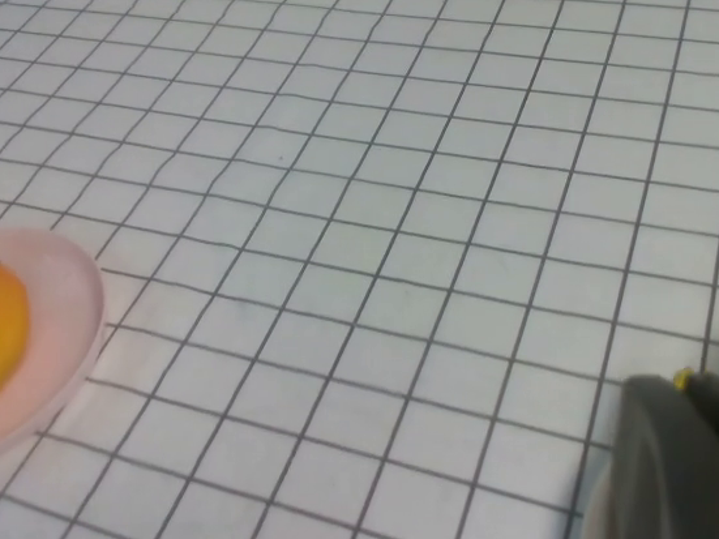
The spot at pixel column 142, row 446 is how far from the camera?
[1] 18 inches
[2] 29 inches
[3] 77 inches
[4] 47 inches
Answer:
1
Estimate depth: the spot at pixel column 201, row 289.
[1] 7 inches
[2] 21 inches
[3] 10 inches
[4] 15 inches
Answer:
2
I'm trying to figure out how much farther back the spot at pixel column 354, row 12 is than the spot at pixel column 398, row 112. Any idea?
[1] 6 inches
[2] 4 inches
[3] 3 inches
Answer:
2
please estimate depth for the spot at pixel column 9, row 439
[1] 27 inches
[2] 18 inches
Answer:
2
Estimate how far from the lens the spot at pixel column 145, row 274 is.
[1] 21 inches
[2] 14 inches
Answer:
1
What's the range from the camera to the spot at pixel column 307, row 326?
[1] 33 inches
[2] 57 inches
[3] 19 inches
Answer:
3
